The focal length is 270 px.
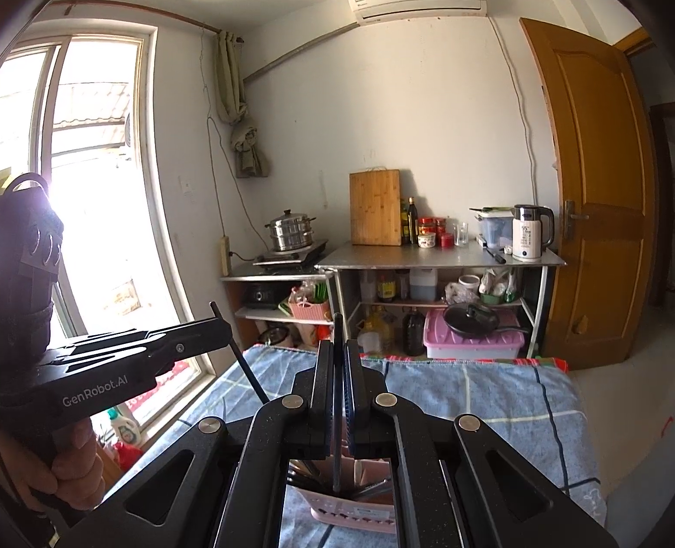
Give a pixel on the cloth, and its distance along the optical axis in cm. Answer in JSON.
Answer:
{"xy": [510, 402], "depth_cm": 36.5}

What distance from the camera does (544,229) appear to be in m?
0.90

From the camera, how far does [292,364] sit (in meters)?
0.59

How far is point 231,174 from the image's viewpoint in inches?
61.02

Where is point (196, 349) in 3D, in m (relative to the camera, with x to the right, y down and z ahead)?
(-0.079, 0.042, 0.130)

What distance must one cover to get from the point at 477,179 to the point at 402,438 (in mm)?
1566

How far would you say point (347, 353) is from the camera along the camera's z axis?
108 millimetres

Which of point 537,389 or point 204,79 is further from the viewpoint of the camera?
point 204,79

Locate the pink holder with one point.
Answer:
[350,517]

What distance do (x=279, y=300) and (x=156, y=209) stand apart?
35.33 inches

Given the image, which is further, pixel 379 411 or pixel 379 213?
pixel 379 213

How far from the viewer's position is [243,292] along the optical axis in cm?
164.1

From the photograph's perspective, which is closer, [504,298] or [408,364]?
[408,364]

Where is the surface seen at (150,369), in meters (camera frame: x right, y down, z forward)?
(-0.081, 0.041, 0.090)

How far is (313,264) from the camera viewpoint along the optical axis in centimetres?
138.6

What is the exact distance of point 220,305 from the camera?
1.51m

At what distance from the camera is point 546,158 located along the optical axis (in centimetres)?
107.9

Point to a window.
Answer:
[90, 186]

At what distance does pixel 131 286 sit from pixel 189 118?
10.580 ft

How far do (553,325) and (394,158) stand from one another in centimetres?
129.8
